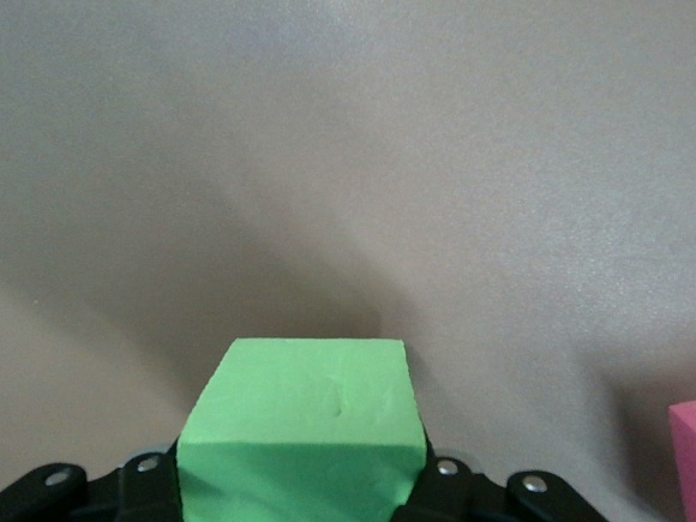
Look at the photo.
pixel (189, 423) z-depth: 4.4 inches
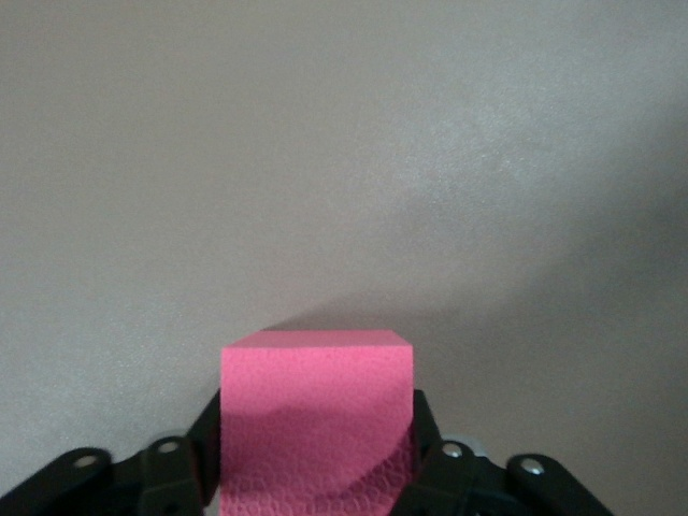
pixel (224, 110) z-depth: 7.8 inches
